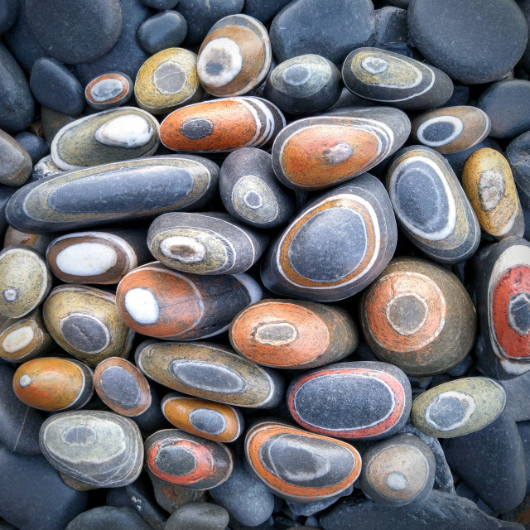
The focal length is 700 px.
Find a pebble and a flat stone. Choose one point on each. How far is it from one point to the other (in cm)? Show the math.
Pebble: pixel (113, 193), depth ≈ 39.6 cm
Flat stone: pixel (209, 373), depth ≈ 40.0 cm
Gap in the image plane ≈ 11.6 cm
Depth gap = 40.0 − 39.6 = 0.4 cm
Total distance = √(gap in the image plane² + depth gap²) = √(11.6² + 0.4²) = 11.6 cm
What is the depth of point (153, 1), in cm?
44.8
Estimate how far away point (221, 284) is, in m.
0.410
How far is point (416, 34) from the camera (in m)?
0.437
